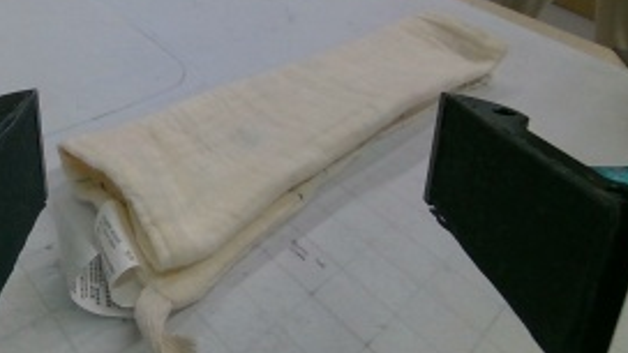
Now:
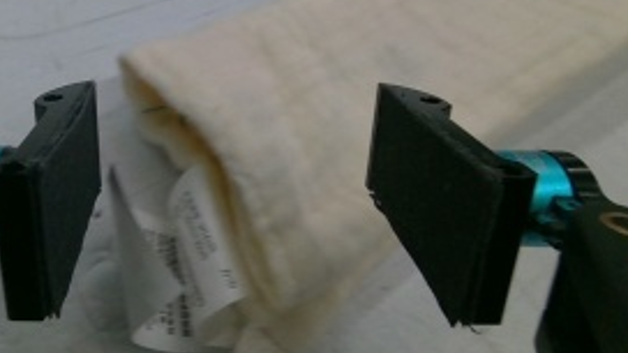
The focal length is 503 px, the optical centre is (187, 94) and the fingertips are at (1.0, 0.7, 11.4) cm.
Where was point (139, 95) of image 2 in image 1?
[73, 171]
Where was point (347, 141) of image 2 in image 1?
[210, 184]
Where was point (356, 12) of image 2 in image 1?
[216, 111]
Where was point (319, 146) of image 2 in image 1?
[191, 187]
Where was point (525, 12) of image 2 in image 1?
[333, 101]
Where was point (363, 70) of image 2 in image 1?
[221, 144]
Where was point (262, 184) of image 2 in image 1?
[145, 199]
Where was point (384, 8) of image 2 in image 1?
[235, 107]
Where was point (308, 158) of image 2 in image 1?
[184, 195]
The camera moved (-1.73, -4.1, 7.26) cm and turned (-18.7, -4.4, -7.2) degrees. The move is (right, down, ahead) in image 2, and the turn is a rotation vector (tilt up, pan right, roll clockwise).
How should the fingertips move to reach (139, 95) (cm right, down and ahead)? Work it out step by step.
In image 1: (73, 171)
Lens distortion: small
Without the rotation = (73, 171) rotated by (18.7, 4.4, 7.2) degrees = (114, -7)
Shift in y = -7 - 95 = -102 px
Pixels from centre = -7 - 94 = -101 px
Depth = (focal length * move down - pixels from centre * move ahead) / shift = (503 * (-4.1) - (-101) * 7.26) / (-102) = (-2062.3 - (-733.26)) / (-102) = -1329.04 / (-102) = 13.0 cm
Right of the camera = (x - centre x) * depth / focal length = (139 - 187) * 13.0 / 503 = -1.2 cm
Down from the camera = (y - centre y) * depth / focal length = (95 - 94) * 13.0 / 503 = 0.0 cm
From the fingertips = (right, down, depth) - fingertips = (-1.2, 0.0, 13.0) - (1.0, 0.7, 11.4) = (-2.2, -0.7, 1.6) cm
Between the fingers? no
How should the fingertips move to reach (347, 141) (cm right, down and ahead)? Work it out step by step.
In image 1: (210, 184)
Lens distortion: small
Without the rotation = (210, 184) rotated by (18.7, 4.4, 7.2) degrees = (248, 23)
Shift in y = 23 - 141 = -118 px
Pixels from centre = 23 - 94 = -71 px
Depth = (focal length * move down - pixels from centre * move ahead) / shift = (503 * (-4.1) - (-71) * 7.26) / (-118) = (-2062.3 - (-515.46)) / (-118) = -1546.84 / (-118) = 13.1 cm
Right of the camera = (x - centre x) * depth / focal length = (347 - 187) * 13.1 / 503 = 4.2 cm
Down from the camera = (y - centre y) * depth / focal length = (141 - 94) * 13.1 / 503 = 1.2 cm
From the fingertips = (right, down, depth) - fingertips = (4.2, 1.2, 13.1) - (1.0, 0.7, 11.4) = (3.2, 0.5, 1.7) cm
Between the fingers? no
